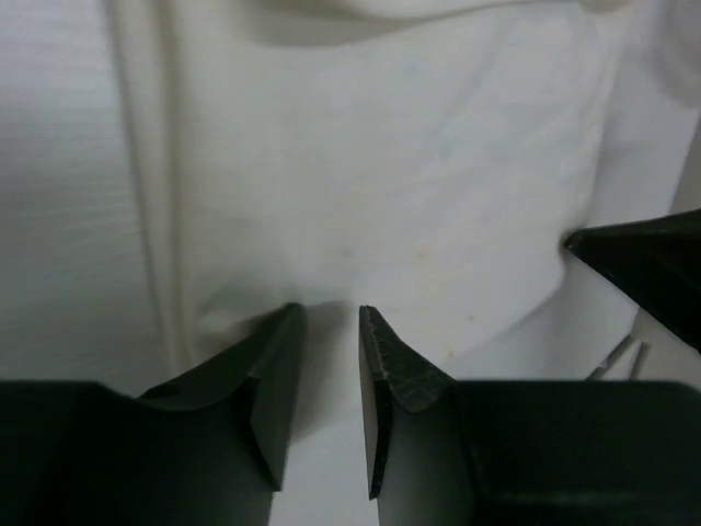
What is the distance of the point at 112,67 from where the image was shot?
9.3 cm

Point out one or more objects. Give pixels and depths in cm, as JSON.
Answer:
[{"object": "white cloth", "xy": [383, 164], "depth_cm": 15.8}]

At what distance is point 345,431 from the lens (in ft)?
0.65

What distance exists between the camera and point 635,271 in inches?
9.51

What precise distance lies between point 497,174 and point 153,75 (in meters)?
0.17

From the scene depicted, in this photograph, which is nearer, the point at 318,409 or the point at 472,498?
the point at 472,498

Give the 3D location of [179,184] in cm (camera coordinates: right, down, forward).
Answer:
(-4.2, -2.1, 11.1)

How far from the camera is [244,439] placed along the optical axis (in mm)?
75

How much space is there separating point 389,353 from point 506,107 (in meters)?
0.15

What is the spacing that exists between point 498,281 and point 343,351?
0.415 feet

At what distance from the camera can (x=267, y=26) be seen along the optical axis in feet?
0.37

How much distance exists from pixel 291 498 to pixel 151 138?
0.16m

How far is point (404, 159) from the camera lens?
0.16 metres

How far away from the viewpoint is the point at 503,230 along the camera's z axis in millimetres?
239

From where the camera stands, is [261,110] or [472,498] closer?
[472,498]

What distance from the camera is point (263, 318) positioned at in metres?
0.14

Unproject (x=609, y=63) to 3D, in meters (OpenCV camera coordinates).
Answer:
(0.171, -0.131, 0.272)

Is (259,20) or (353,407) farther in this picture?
(353,407)
